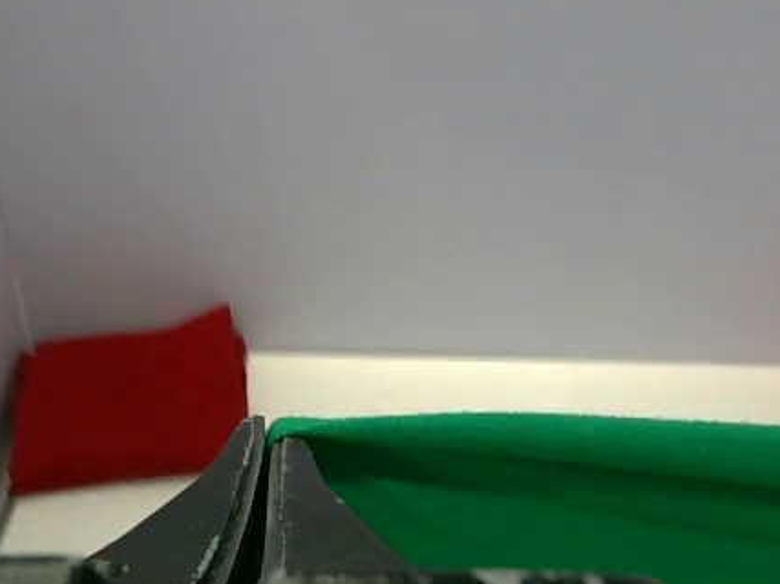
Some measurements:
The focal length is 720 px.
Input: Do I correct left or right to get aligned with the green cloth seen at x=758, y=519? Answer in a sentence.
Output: For the green cloth, it's right.
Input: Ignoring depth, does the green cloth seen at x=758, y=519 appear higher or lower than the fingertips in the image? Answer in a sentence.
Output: In the image, the green cloth seen at x=758, y=519 appears lower than the fingertips.
